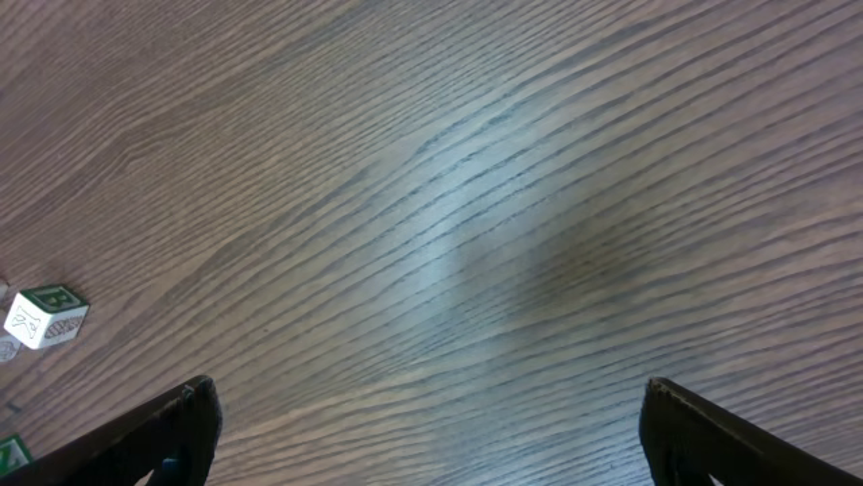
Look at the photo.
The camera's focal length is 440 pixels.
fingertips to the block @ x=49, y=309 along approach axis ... 17.4 cm
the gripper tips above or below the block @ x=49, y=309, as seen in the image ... below
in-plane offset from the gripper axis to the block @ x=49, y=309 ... 25.8 cm to the left / 9.3 cm down
